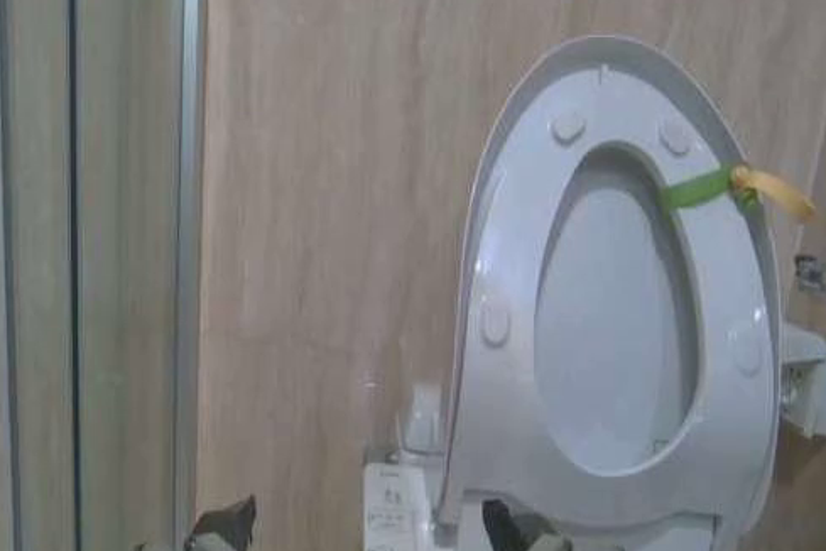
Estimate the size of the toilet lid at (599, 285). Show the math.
Real size ≈ 37.7 cm
Opposite edges: (462, 273), (778, 302)
Size in the image = √((778 - 462)² + (302 - 273)²) = 317 px
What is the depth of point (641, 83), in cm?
69.2
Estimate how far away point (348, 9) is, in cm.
92.4
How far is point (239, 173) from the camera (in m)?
0.967
